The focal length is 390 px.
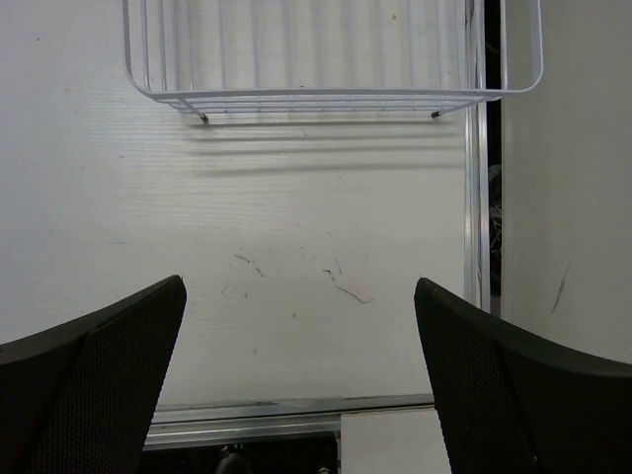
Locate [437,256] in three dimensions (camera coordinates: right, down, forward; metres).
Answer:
(0.127, 0.014, 0.404)

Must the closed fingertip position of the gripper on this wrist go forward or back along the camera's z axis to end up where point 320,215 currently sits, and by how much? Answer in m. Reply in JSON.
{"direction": "forward", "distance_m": 0.238}

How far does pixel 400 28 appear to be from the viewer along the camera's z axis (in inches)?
15.64

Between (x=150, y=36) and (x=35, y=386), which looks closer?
(x=35, y=386)

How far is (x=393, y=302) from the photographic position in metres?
0.398

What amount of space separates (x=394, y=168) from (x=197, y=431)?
324 millimetres

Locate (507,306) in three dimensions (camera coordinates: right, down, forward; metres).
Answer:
(0.216, 0.072, 0.436)

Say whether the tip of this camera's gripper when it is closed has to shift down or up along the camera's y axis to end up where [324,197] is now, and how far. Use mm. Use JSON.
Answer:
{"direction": "up", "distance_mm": 62}

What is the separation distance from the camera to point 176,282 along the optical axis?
14.2 cm

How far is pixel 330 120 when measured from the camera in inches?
15.28

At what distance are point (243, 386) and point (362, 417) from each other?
0.406ft

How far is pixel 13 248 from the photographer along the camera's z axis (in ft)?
1.151

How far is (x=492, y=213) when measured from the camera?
0.429 metres

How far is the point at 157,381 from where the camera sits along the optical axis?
123mm

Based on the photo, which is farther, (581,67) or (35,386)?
(581,67)

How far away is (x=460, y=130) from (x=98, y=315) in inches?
15.61

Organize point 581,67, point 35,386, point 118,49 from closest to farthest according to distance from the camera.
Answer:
point 35,386 < point 581,67 < point 118,49

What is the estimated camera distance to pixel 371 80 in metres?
0.393

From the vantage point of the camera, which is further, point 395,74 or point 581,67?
point 395,74

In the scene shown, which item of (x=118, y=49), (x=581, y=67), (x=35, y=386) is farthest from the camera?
(x=118, y=49)

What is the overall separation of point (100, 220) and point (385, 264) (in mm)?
279

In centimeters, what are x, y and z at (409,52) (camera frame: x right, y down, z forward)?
(9.6, -19.7, 39.8)

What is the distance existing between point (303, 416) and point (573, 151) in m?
0.356

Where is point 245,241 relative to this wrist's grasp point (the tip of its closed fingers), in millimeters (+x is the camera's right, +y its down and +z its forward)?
(-63, -18, 229)

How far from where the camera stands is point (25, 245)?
0.352m

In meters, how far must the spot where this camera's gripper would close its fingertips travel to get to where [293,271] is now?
0.236

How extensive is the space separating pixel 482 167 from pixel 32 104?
1.476 feet
